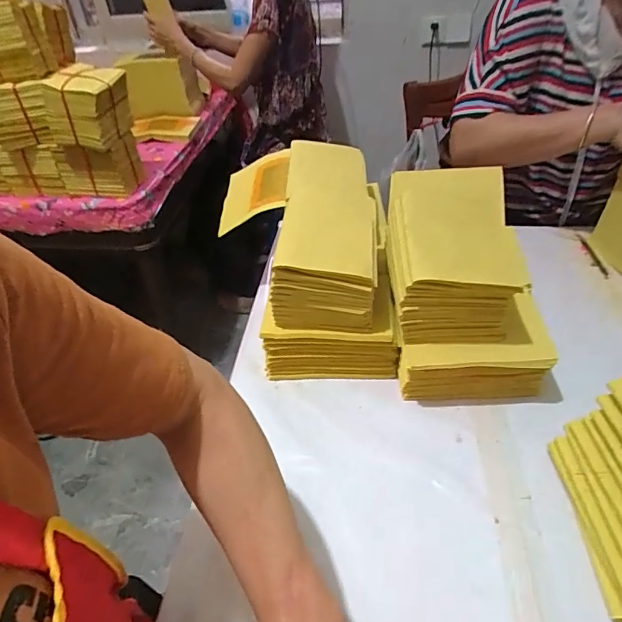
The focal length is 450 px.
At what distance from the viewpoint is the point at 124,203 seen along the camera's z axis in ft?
3.877

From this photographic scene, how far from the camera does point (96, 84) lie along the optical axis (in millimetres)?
1028

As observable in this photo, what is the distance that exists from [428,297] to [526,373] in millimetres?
151

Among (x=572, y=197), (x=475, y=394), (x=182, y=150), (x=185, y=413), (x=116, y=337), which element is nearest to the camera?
(x=116, y=337)

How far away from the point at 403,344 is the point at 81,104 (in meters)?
0.910

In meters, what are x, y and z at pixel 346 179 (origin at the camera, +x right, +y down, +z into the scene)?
(0.061, -0.224, 0.763)

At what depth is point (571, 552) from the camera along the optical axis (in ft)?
1.335

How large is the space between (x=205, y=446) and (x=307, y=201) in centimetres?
57.6

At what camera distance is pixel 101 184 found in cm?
117.3

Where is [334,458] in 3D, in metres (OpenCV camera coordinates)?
(0.026, 0.163, 0.497)

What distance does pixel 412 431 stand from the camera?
1.710 feet

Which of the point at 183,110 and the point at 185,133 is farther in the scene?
the point at 183,110

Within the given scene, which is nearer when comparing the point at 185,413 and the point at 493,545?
the point at 185,413

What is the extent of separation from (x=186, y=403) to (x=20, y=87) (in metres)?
1.100

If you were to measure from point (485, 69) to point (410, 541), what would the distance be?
747 millimetres

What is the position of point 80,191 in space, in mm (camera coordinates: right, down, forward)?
(-607, -314, 1184)

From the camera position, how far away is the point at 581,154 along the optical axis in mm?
845

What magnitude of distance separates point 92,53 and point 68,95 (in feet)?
4.099

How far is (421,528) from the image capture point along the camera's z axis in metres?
0.431

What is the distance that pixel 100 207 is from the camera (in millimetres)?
1195

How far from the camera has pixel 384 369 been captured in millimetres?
572

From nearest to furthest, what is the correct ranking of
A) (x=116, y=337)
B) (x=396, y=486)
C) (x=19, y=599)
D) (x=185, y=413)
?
1. (x=19, y=599)
2. (x=116, y=337)
3. (x=185, y=413)
4. (x=396, y=486)

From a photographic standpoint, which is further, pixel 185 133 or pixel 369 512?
pixel 185 133
